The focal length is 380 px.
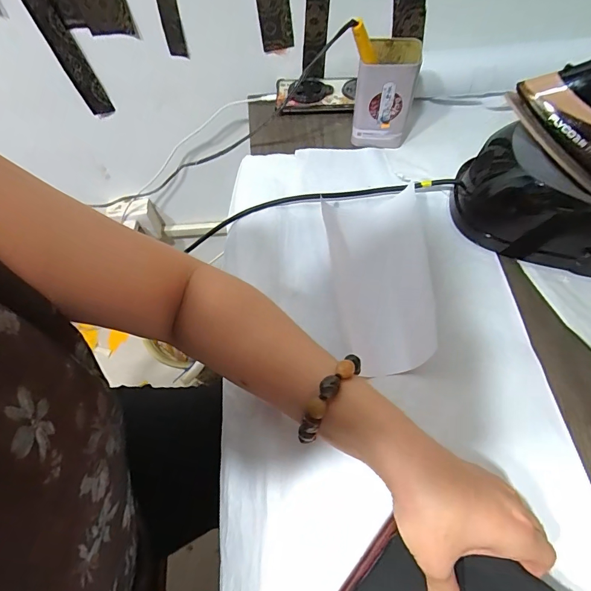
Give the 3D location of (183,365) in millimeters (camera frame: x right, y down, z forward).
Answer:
(-255, 159, 872)

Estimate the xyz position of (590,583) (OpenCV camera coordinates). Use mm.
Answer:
(219, 214, 285)

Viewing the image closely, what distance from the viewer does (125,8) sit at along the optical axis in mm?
524

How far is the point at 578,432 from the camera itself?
341 millimetres

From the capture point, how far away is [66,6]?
0.514 meters

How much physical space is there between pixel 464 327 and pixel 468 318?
0.013 meters

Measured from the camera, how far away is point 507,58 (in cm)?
55.6

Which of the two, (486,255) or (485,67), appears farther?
(485,67)

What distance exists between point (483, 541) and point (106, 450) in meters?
0.242

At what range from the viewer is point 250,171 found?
565mm

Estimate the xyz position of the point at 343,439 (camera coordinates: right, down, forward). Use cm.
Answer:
(3.4, 10.2, 27.1)

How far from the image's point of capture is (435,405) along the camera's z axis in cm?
36.1

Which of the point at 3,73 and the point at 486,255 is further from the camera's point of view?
the point at 3,73

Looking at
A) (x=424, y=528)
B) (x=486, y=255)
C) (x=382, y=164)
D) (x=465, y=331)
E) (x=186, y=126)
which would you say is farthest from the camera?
(x=186, y=126)

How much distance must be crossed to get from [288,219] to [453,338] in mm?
235

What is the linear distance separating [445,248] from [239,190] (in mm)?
325

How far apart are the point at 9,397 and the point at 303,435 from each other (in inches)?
7.15

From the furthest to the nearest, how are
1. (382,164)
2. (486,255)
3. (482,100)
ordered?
(482,100)
(382,164)
(486,255)

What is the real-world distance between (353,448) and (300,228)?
27.8cm

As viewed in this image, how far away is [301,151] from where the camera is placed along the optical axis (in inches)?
21.11

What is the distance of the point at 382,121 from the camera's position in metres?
0.505

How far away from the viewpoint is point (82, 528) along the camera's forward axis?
0.227 meters

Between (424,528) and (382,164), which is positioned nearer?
(424,528)
